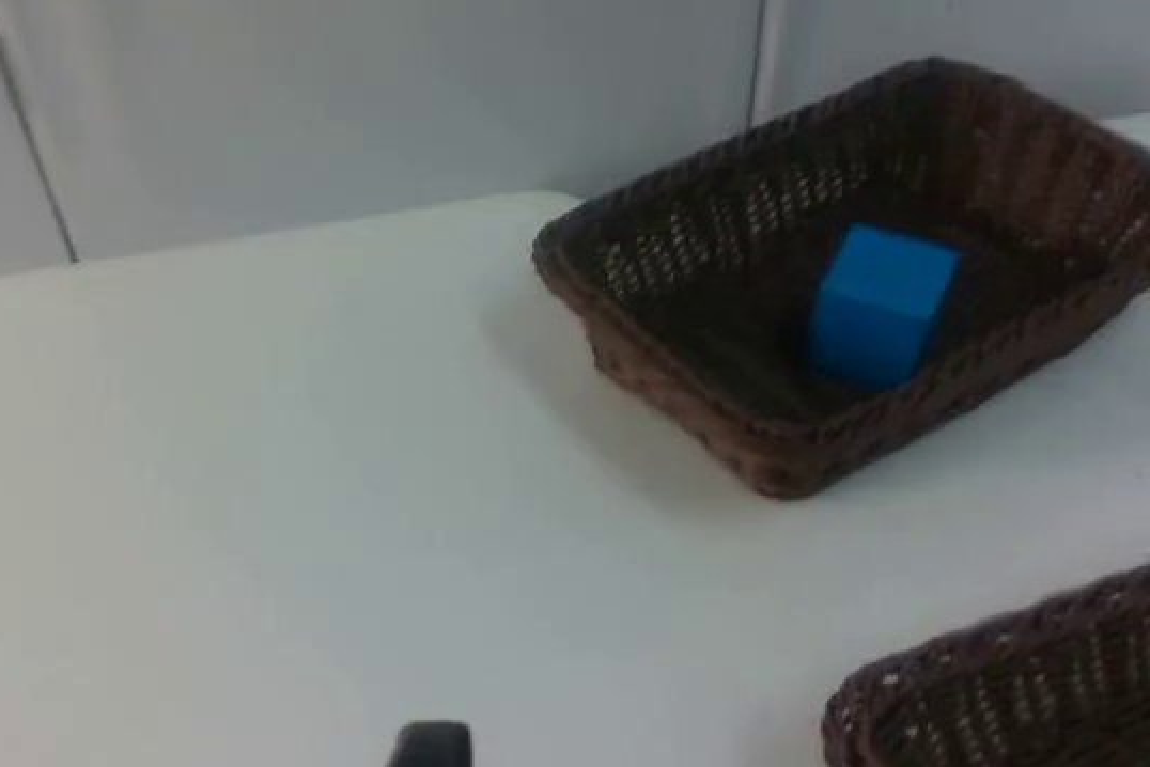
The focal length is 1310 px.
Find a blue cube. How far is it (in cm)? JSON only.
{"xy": [881, 293], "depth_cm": 58.2}
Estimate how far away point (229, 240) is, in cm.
75.2
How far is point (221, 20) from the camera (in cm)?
65.6
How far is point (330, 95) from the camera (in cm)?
69.8
